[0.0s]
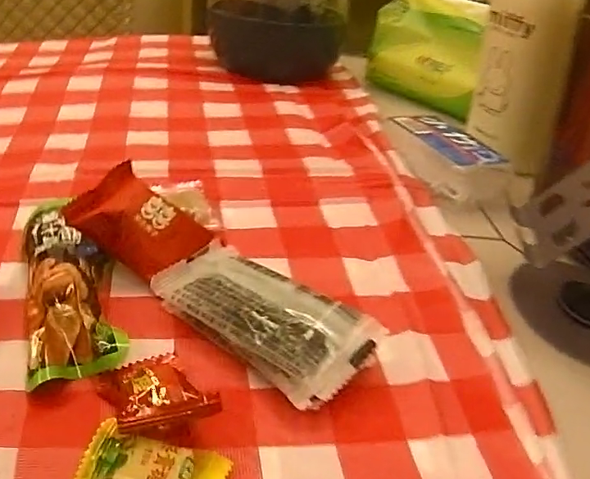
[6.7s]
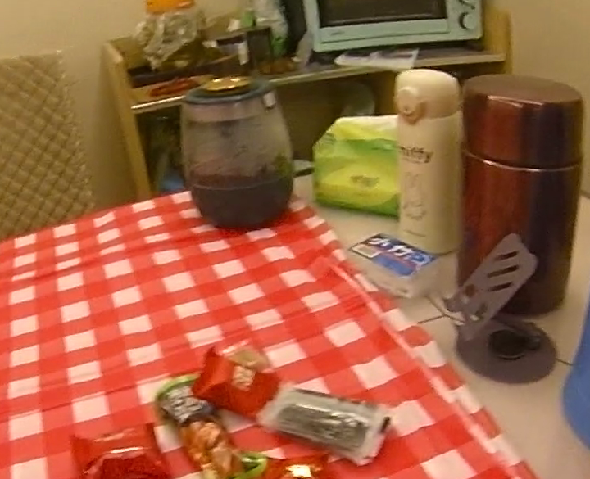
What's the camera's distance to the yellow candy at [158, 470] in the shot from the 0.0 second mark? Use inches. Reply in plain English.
Approximately 7 inches.
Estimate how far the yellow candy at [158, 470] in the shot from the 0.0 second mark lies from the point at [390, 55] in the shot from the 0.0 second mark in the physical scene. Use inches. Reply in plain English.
roughly 19 inches
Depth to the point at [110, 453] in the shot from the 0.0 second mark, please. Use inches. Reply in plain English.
About 7 inches.
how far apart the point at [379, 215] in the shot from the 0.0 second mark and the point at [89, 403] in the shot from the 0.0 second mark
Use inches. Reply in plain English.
Looks like 8 inches.
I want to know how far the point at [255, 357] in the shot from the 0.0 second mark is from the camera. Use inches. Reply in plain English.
That's 9 inches.
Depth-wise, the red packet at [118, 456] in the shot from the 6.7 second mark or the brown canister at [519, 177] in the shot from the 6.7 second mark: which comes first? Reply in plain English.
Closer: the red packet
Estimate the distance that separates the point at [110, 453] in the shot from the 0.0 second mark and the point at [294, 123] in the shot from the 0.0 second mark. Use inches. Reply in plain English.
Somewhere around 12 inches.
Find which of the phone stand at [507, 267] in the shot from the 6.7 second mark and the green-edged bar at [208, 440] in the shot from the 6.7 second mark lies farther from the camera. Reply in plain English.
It would be the phone stand.
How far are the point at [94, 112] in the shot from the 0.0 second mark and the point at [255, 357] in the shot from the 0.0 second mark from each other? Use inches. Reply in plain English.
Around 11 inches, point to point.
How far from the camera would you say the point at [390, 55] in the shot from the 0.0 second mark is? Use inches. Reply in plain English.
Estimated at 22 inches.
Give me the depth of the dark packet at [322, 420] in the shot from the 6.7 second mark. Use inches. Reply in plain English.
Around 16 inches.
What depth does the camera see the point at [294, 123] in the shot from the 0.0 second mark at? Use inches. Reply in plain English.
About 18 inches.
